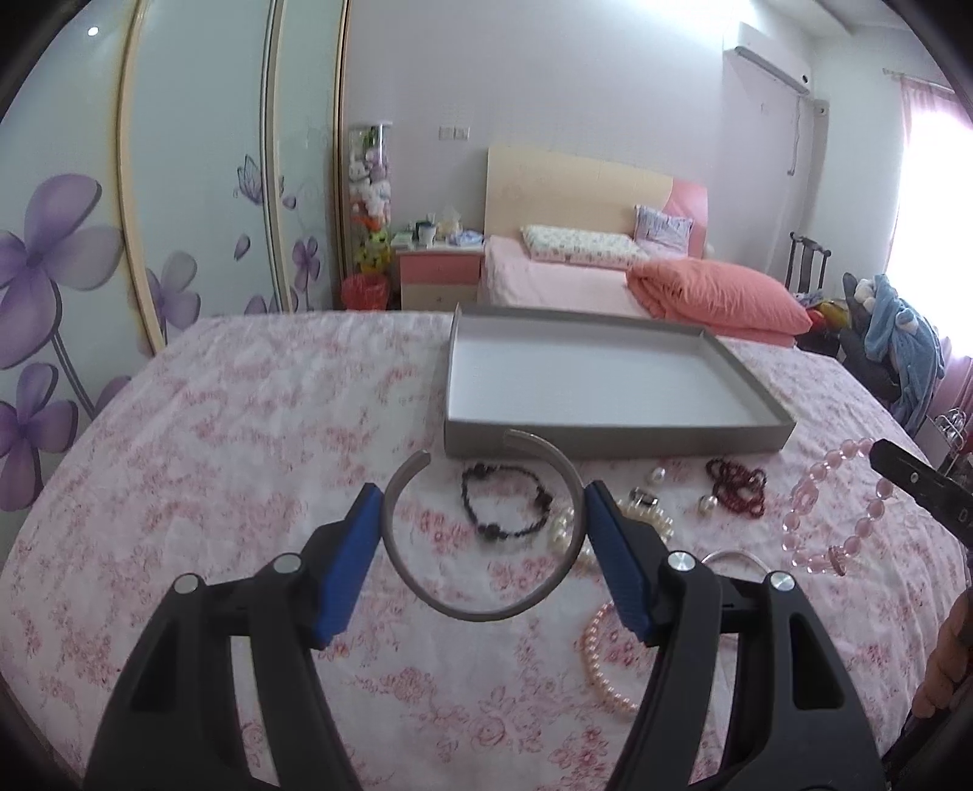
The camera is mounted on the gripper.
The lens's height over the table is 19.2 cm.
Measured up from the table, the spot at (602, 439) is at 2.3 cm.
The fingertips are 8.8 cm off the table.
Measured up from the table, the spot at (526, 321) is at 1.8 cm.
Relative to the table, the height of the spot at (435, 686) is 0.0 cm.
